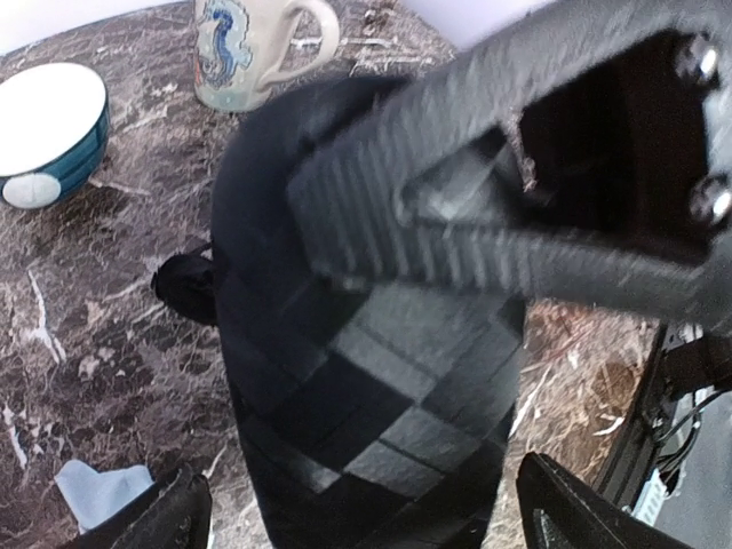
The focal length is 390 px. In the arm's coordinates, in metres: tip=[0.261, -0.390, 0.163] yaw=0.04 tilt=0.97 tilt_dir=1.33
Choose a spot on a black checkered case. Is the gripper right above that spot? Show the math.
Black checkered case: pixel (378, 388)
Where the gripper would land: (365, 483)
Offset right in the image ~ -0.012 m, after correcting for the viewing angle (in raw pixels, the point is right of the landing spot)
Offset up in the image ~ 0.018 m
Image right, in the arm's axes = (cos(yaw), sin(yaw)) = (cos(0.04), sin(0.04)) = (0.999, 0.040)
Image up, in the arm's axes = (-sin(yaw), cos(yaw)) = (-0.040, 0.999)
Move = offset right * image right + offset up * image up = -0.012 * (0.999, 0.040) + 0.018 * (-0.040, 0.999) = (-0.013, 0.018) m
Target = tip + move = (0.261, -0.390) + (-0.013, 0.018) = (0.248, -0.372) m
Distance to move = sqrt((-0.013)**2 + 0.018**2) = 0.022 m
Lined up (within 0.02 m)? 0.022 >= 0.02, so no
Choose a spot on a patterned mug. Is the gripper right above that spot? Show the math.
Patterned mug: pixel (246, 46)
Where the gripper would land: (365, 483)
Offset right in the image ~ -0.065 m
Offset up in the image ~ 0.277 m
Image right, in the arm's axes = (cos(yaw), sin(yaw)) = (cos(0.04), sin(0.04)) = (0.999, 0.040)
Image up, in the arm's axes = (-sin(yaw), cos(yaw)) = (-0.040, 0.999)
Move = offset right * image right + offset up * image up = -0.065 * (0.999, 0.040) + 0.277 * (-0.040, 0.999) = (-0.076, 0.274) m
Target = tip + move = (0.261, -0.390) + (-0.076, 0.274) = (0.185, -0.116) m
Distance to move = sqrt((-0.076)**2 + 0.274**2) = 0.284 m
Lined up (within 0.02 m)? 0.284 >= 0.02, so no
